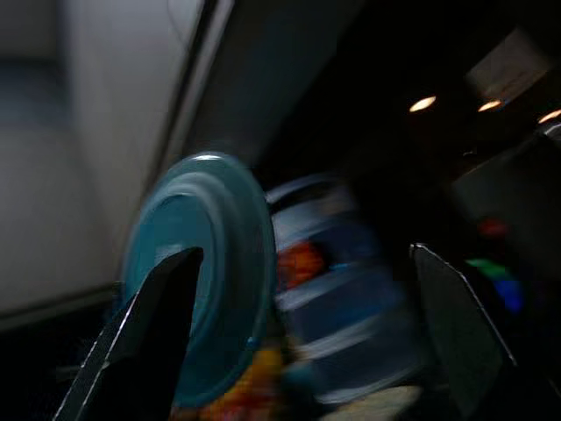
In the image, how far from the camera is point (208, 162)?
0.655 feet

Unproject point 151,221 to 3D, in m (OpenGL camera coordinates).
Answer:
(-0.077, -0.010, -0.210)

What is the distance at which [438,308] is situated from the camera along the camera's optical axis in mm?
92

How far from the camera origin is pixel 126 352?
65mm

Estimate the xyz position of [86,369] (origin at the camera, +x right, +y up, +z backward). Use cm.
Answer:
(-3.5, -3.0, -6.4)

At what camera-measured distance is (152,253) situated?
0.197 meters

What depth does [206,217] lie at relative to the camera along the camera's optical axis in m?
0.187

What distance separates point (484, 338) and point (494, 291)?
0.015 metres

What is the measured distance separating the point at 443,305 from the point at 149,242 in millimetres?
164

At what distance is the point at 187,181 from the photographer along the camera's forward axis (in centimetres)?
19.8

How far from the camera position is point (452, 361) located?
3.29 inches

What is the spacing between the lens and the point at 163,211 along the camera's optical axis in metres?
0.203

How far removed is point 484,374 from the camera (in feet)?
0.231

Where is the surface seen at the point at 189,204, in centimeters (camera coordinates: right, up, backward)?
(-4.9, 0.0, -18.9)
